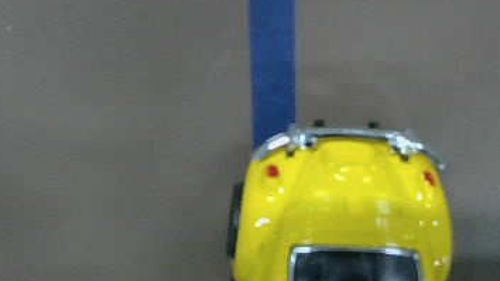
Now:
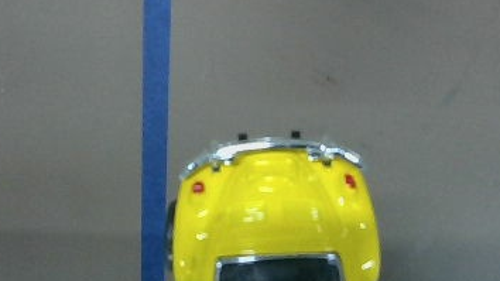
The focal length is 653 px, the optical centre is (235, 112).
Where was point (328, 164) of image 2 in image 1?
moved
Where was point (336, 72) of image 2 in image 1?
out of view
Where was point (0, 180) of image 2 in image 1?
[22, 182]
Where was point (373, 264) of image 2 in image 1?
moved
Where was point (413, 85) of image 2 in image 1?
out of view
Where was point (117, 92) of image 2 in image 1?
[207, 16]
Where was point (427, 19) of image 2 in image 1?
out of view
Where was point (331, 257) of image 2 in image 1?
moved
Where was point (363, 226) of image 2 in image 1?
moved
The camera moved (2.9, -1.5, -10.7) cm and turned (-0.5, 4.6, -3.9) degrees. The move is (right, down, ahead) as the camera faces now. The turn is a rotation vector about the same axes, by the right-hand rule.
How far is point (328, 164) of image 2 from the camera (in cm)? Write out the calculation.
Same point in image 1: it moved, so can't triangulate
Estimated depth ≈ 15.6 cm
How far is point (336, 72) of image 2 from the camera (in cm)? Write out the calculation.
Same point in image 1: out of view, so can't triangulate
Estimated depth ≈ 25.2 cm
